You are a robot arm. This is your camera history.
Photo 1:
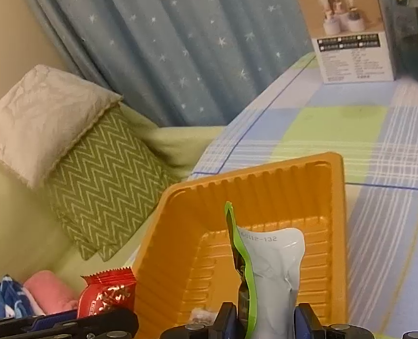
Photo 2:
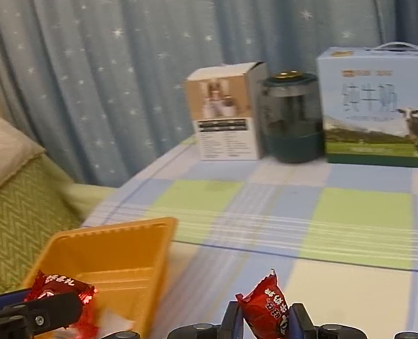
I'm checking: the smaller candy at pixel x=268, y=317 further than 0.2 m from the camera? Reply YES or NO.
NO
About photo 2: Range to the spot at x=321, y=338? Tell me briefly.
0.088 m from the camera.
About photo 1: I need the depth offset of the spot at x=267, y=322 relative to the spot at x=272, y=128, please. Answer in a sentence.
That's about -0.447 m.
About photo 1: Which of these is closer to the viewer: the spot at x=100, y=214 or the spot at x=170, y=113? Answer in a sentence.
The spot at x=100, y=214 is closest.
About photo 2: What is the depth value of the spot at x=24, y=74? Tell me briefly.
Somewhere near 1.303 m.
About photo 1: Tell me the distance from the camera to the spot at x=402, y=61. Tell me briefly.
0.520 m or so.
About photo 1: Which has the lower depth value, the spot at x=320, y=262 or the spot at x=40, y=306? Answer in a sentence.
Pretty sure it's the spot at x=320, y=262.
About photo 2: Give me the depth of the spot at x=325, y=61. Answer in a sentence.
I'd say 0.566 m.
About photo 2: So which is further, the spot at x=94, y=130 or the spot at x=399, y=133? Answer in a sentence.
The spot at x=94, y=130 is farther.
